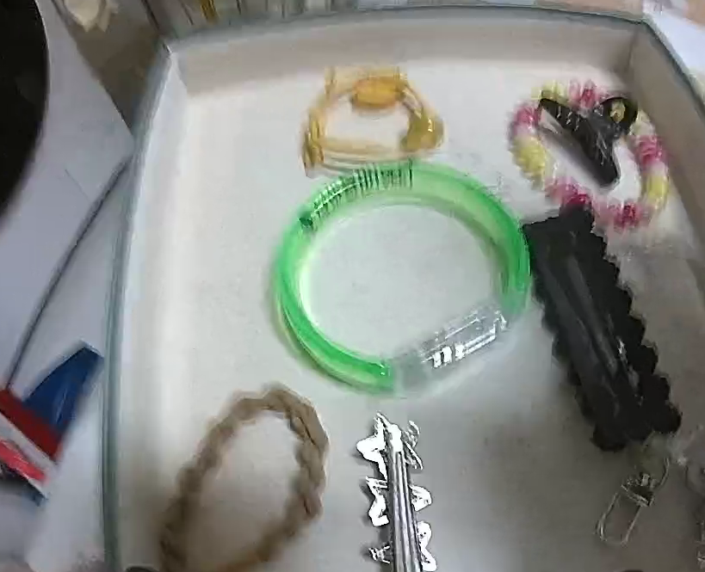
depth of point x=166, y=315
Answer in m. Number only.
0.176
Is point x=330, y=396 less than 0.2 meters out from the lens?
Yes
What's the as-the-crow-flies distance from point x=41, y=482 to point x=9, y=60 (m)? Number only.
0.603
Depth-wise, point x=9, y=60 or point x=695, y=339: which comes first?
point x=695, y=339
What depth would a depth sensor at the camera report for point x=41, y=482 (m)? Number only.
0.546
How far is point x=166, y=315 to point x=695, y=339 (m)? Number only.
0.182
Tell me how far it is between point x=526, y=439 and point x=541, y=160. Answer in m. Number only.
0.106
